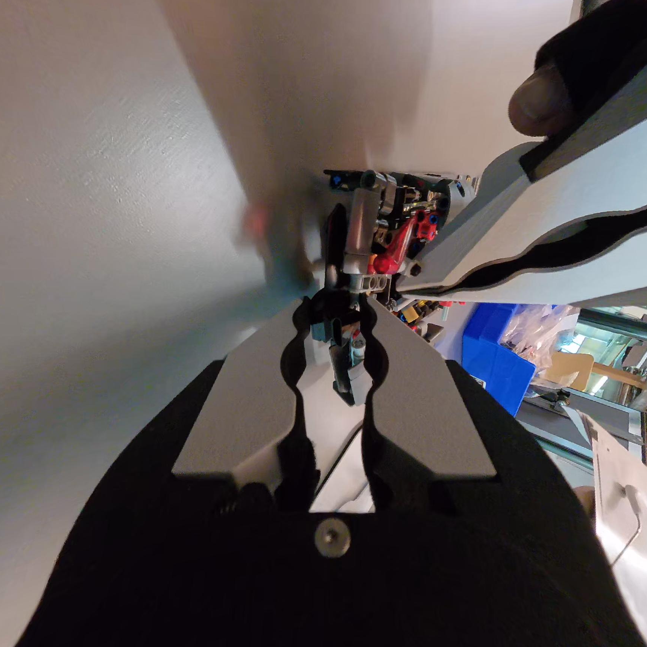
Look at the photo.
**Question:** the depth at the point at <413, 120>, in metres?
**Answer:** 0.179 m or so.

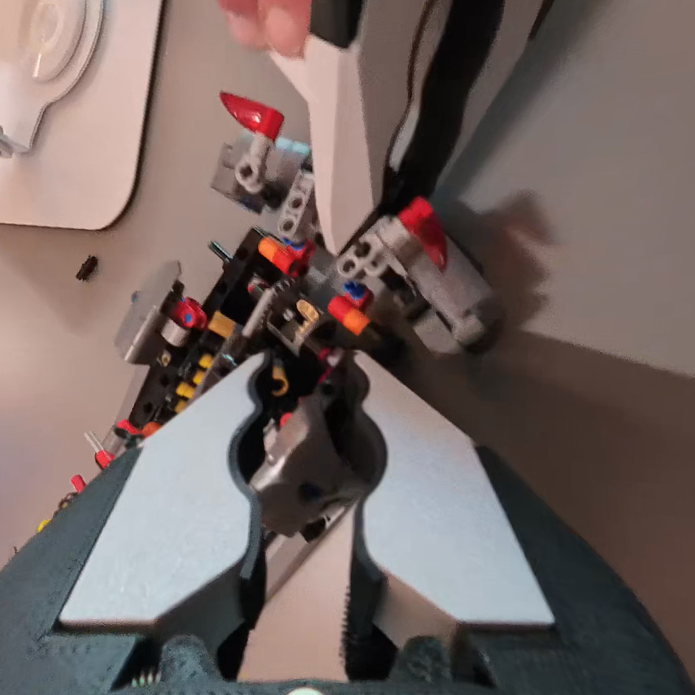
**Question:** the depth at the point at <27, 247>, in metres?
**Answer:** 0.290 m or so.

